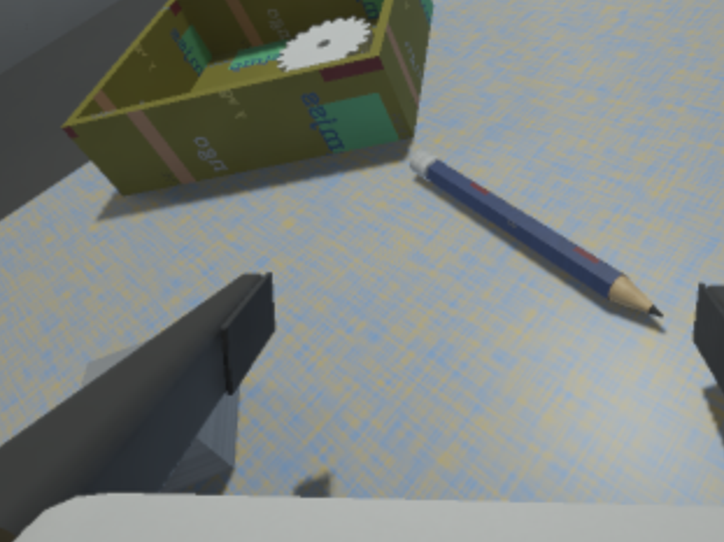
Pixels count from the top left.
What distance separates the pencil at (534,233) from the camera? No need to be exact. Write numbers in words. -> one hundred ninety-eight millimetres
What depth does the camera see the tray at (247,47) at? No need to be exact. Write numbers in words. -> three hundred ninety millimetres
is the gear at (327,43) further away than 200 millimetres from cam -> yep
